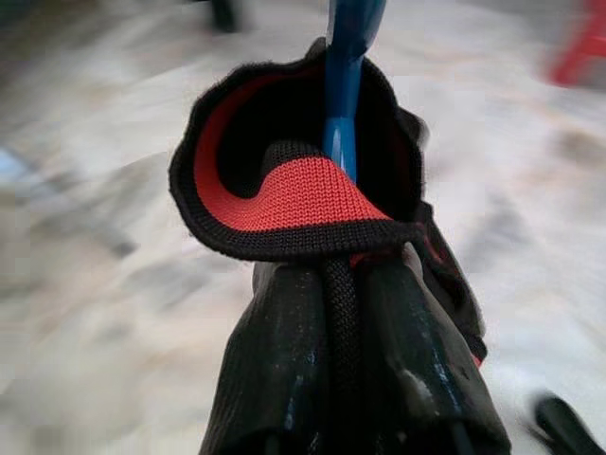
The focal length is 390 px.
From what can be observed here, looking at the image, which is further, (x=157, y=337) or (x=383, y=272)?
(x=157, y=337)

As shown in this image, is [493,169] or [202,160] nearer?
[202,160]

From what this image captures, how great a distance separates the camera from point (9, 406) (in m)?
0.803

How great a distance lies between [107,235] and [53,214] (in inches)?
6.93

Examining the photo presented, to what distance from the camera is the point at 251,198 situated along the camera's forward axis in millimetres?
90

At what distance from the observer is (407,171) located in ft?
0.340

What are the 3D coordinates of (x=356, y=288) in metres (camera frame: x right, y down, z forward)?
(0.009, 0.012, 0.071)

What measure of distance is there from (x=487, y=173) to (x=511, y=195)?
0.071 m

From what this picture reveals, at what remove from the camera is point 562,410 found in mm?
615

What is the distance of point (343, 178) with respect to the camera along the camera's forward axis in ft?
0.272

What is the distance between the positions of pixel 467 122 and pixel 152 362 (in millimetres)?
891

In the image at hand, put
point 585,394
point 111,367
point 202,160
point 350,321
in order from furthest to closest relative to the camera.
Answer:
point 111,367, point 585,394, point 202,160, point 350,321

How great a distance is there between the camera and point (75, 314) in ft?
2.741

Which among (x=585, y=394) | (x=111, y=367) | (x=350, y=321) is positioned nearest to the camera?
(x=350, y=321)

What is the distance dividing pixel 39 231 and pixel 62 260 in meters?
0.114

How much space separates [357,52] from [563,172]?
96.8 centimetres

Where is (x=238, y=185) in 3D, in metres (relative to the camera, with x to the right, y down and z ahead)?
(-0.018, -0.010, 0.100)

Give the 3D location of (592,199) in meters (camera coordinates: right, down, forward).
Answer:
(0.627, -0.055, 0.844)

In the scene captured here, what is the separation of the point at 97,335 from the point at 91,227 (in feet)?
0.855

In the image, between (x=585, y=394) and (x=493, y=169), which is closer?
(x=585, y=394)

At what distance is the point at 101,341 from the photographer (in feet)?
2.658

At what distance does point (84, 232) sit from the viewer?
912 mm

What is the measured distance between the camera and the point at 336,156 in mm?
95
